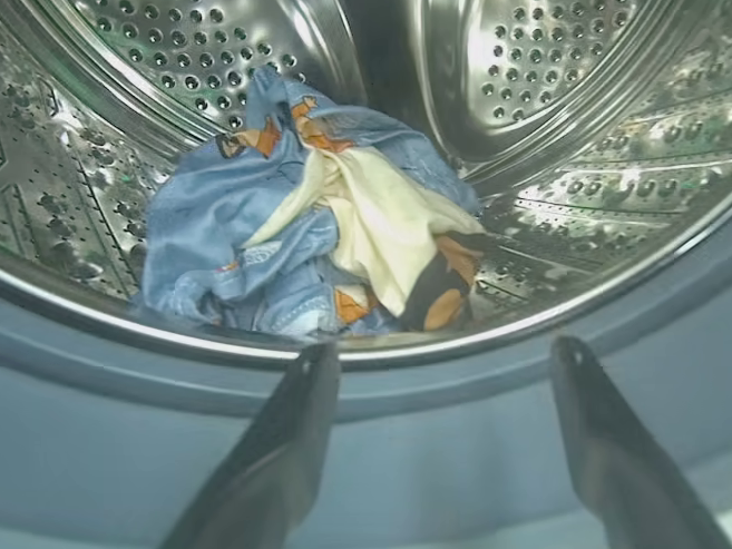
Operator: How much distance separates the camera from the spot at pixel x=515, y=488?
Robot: Roughly 5.7 inches from the viewpoint.
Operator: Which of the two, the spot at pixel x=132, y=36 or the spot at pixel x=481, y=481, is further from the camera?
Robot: The farther one is the spot at pixel x=132, y=36.
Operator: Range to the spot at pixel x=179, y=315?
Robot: 9.2 inches, roughly.
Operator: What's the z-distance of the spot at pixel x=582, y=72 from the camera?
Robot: 15.4 inches.
